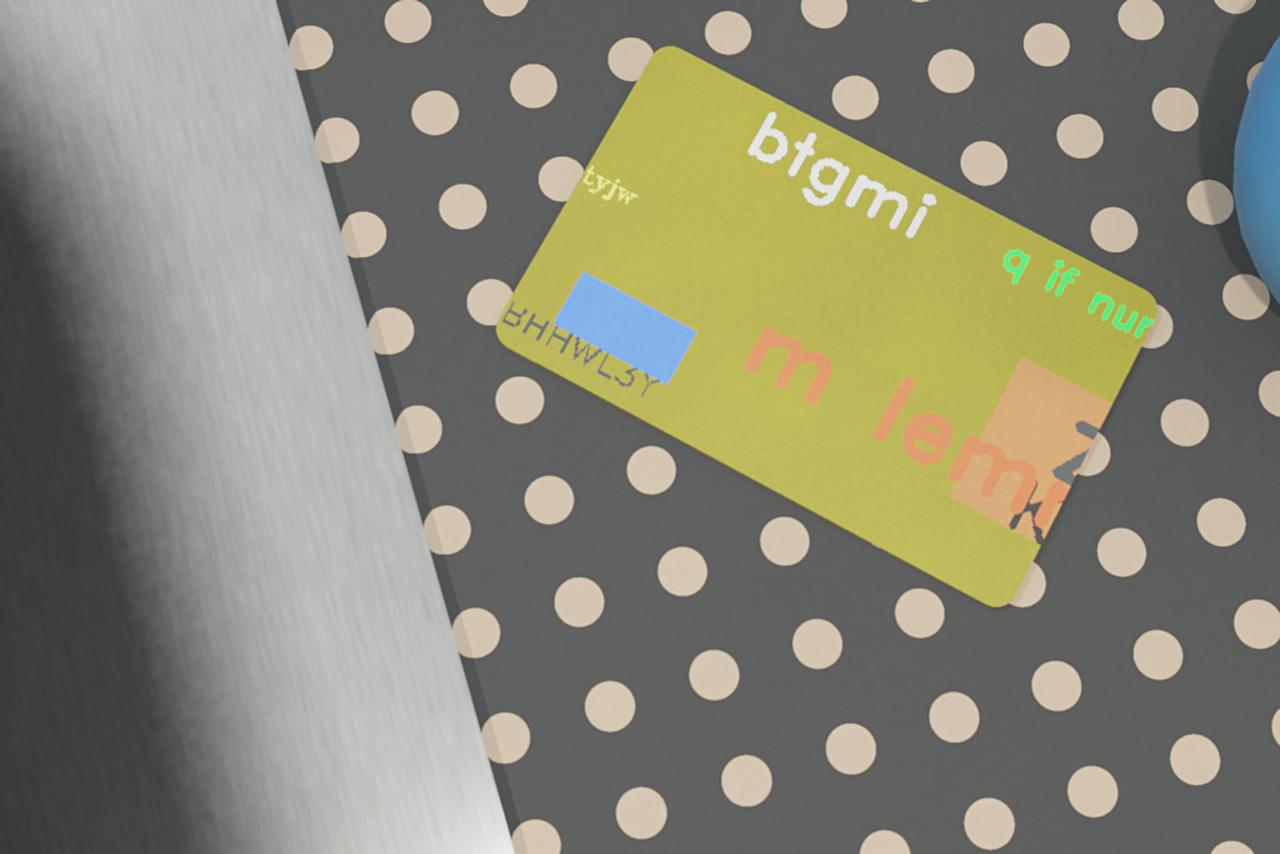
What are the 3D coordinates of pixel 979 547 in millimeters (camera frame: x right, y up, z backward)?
(49, -18, -281)

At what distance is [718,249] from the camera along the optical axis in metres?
0.29

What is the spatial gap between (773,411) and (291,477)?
0.81m

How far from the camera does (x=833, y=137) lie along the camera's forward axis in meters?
0.29

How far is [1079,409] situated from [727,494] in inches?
2.12

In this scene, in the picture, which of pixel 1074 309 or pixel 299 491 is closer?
pixel 1074 309

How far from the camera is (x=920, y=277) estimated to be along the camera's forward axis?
28.9cm

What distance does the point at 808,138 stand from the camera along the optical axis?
0.29 m

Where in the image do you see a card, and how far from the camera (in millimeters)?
[830, 324], 287 millimeters

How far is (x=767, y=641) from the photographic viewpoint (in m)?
0.28

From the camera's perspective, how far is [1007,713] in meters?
0.28

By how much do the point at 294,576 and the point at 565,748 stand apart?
2.633 ft

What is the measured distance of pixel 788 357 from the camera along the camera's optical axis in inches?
11.26

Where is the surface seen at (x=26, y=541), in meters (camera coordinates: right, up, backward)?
(-0.337, -0.063, -1.056)

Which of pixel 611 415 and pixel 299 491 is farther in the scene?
pixel 299 491

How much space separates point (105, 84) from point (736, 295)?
0.90m

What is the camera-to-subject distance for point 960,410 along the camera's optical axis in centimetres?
28.5
